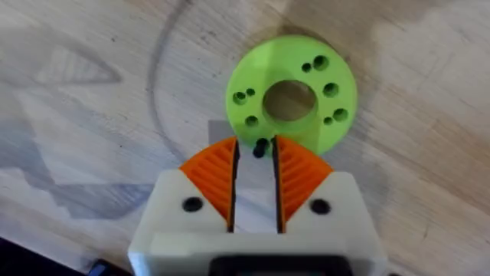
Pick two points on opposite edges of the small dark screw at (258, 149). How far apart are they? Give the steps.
True size ≈ 1.5 cm
Opposite edges: (255, 157), (265, 138)
Size in the image = √((265 - 255)² + (157 - 138)²) = 21 px
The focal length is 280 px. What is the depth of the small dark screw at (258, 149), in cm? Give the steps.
Distance = focal length · true size / size in the image = 280 · 1.5 / 21 = 20.0 cm
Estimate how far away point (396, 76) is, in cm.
19.4
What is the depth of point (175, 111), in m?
0.224
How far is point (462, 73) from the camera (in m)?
0.189
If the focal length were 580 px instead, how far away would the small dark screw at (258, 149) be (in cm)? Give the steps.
Distance = focal length · true size / size in the image = 580 · 1.5 / 21 = 41.4 cm
